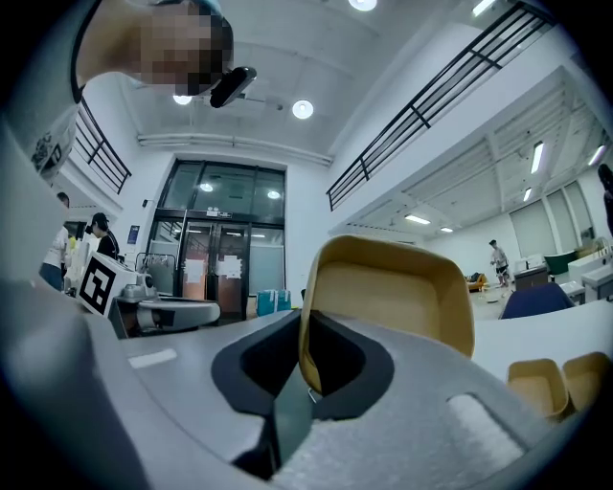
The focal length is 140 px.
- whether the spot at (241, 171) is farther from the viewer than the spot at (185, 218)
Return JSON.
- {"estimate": true}
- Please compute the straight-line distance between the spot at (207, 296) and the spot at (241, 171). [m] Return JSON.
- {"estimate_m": 3.48}
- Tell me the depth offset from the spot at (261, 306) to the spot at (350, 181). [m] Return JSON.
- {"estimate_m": 1.23}
